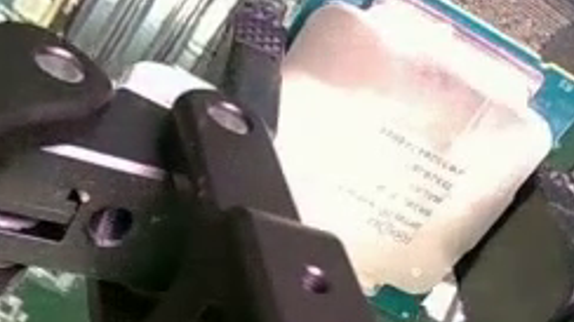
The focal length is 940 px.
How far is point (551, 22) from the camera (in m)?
0.192
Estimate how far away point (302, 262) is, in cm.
8.7
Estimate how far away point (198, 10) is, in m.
0.194
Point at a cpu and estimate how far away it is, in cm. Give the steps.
Pixel: (401, 151)
Edges: (283, 61), (506, 206)
Apparent size = √((506 − 283)² + (206 − 61)²) = 266 px
True size ≈ 4.2 cm
Distance from the camera = focal length × true size / apparent size = 940 × 4.2 / 266 = 14.8 cm
